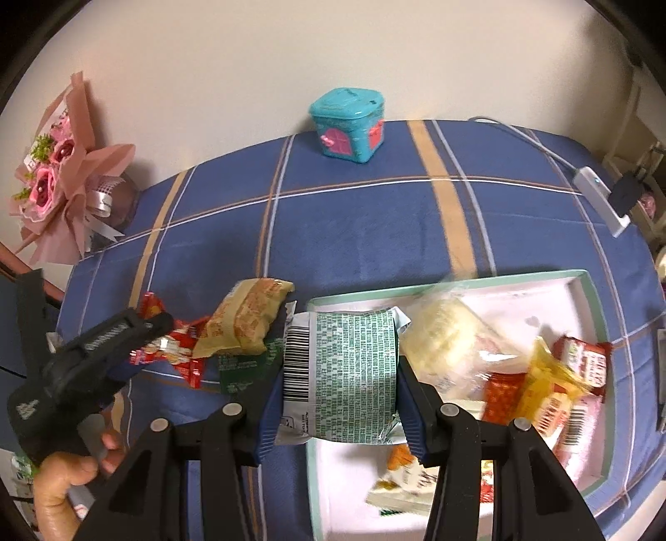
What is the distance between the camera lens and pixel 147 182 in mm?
404

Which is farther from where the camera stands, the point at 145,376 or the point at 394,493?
the point at 145,376

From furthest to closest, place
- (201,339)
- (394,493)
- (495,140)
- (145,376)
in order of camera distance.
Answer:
(495,140)
(145,376)
(201,339)
(394,493)

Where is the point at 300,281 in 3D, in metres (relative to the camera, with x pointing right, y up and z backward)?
(-0.036, 0.011, -0.250)

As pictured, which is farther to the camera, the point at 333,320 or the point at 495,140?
the point at 495,140

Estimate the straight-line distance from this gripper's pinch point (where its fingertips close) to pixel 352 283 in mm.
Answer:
120

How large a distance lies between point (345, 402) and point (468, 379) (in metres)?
0.106

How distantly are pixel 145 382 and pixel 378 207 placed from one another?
35.1cm

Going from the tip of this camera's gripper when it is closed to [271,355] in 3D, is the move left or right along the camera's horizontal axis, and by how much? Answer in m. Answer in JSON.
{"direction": "left", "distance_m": 0.055}

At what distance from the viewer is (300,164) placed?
325 mm

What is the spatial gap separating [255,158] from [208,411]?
14.23 inches

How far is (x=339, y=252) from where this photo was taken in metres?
0.255

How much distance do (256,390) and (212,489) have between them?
4.5 cm

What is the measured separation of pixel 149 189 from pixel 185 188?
0.149 m

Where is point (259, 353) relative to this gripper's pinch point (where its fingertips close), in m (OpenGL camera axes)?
(-0.065, -0.013, -0.071)

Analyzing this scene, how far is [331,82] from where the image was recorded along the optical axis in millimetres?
284

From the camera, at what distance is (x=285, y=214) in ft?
0.947

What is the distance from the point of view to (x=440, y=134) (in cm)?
31.1

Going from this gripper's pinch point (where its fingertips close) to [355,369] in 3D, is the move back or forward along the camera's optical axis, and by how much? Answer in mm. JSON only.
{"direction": "back", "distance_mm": 24}

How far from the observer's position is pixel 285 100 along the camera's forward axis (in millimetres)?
308

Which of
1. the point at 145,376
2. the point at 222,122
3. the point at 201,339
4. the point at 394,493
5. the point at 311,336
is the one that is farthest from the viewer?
the point at 222,122

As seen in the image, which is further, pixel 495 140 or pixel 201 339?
pixel 495 140

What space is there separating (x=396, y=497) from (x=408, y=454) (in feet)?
0.115

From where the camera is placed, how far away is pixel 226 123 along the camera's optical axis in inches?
13.02

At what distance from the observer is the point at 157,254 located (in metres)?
0.316

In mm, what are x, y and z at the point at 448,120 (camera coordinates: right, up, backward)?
(186, 290, -328)

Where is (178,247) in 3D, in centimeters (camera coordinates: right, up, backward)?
(-22.4, 6.4, -30.8)
